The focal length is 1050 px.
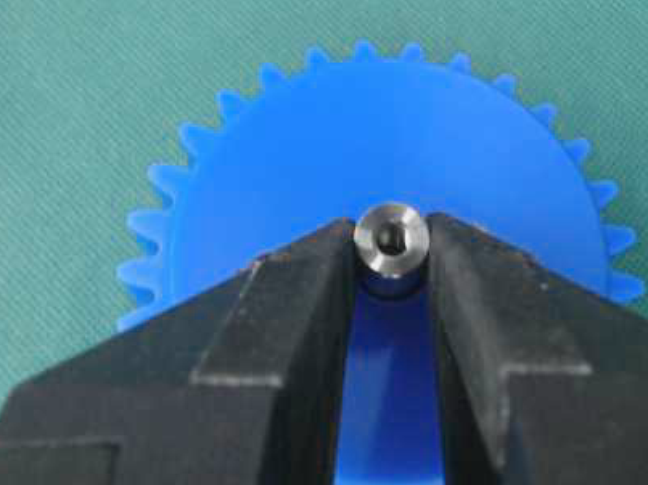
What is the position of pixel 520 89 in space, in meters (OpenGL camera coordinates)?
(0.039, 0.031, -0.207)

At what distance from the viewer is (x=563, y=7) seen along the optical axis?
211mm

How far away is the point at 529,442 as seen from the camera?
0.083m

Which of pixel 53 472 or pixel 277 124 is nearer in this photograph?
pixel 53 472

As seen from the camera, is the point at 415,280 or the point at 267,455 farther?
the point at 415,280

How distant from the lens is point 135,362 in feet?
0.311

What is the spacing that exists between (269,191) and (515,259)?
4.8cm

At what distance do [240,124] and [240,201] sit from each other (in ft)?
0.043

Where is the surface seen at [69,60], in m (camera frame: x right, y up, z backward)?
(-0.049, 0.036, -0.206)

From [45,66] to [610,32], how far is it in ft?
0.371

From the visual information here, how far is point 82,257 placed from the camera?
19.7 centimetres

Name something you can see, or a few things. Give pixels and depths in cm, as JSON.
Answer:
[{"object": "shaft", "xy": [391, 238], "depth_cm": 15.5}, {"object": "gear", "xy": [283, 183], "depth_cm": 16.4}]

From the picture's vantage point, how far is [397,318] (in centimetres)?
16.1

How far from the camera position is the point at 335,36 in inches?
8.21

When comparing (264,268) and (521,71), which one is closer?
(264,268)

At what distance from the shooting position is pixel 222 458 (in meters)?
0.080

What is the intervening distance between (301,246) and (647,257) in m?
0.086

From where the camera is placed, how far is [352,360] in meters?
0.159
